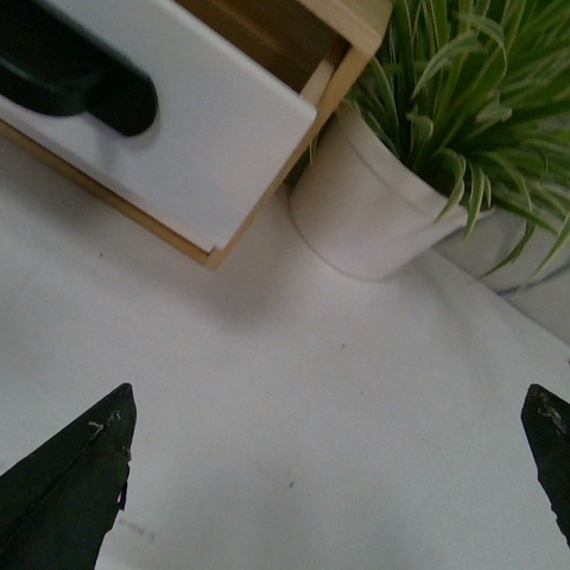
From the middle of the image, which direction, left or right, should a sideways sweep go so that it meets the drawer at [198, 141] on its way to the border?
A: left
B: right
A
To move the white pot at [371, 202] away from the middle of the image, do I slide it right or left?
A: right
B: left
A
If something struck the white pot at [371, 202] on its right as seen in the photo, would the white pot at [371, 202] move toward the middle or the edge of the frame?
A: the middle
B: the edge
A
